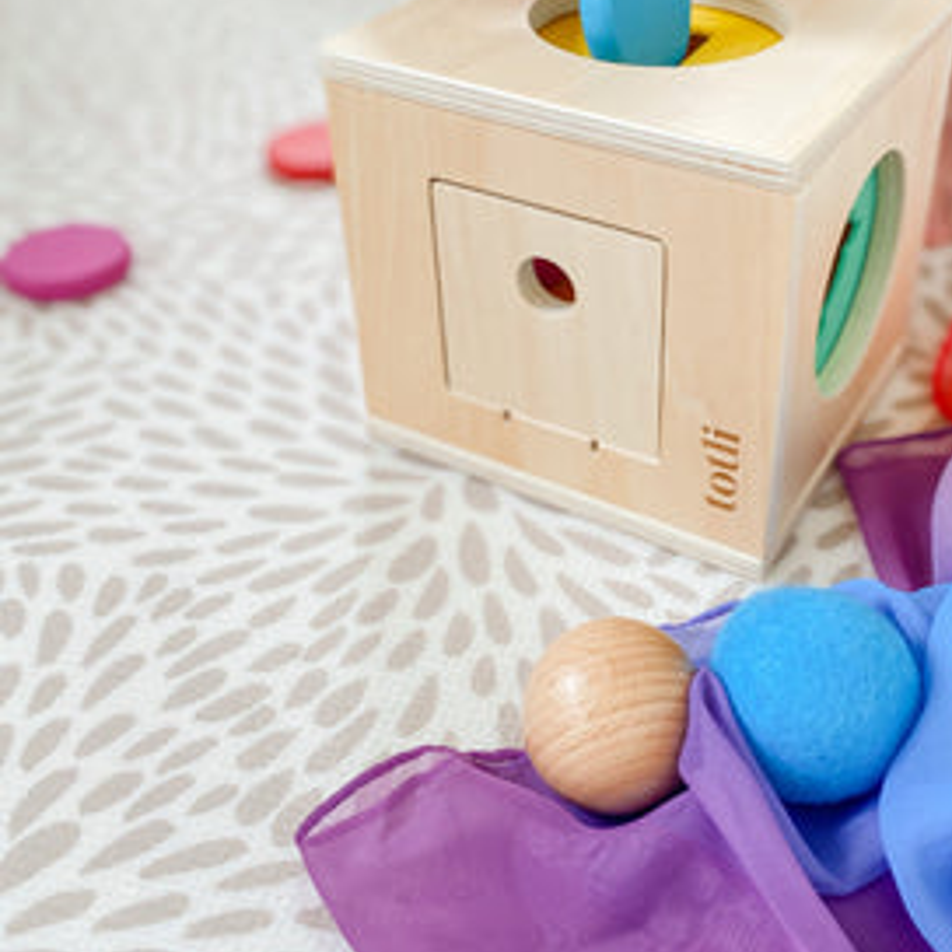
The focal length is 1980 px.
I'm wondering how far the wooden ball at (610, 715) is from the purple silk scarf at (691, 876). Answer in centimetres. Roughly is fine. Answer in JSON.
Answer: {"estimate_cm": 4}
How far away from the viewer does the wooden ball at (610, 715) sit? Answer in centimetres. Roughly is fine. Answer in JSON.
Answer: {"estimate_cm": 50}
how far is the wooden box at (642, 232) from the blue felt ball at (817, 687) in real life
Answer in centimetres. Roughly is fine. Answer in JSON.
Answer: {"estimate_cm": 13}
